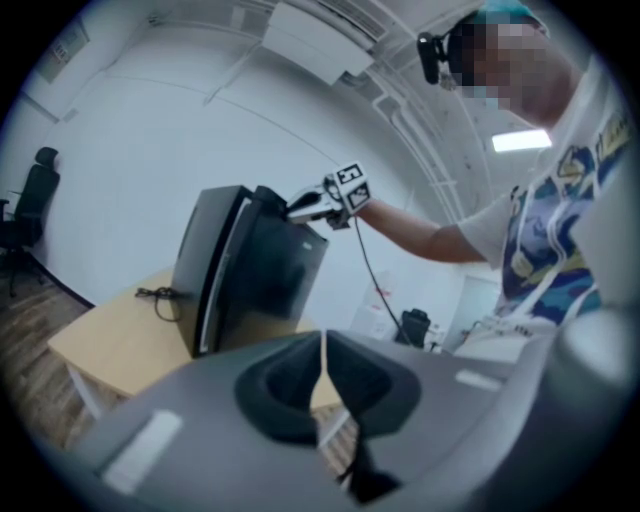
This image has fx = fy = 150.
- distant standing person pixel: not in view
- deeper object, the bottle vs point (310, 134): not visible
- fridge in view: yes
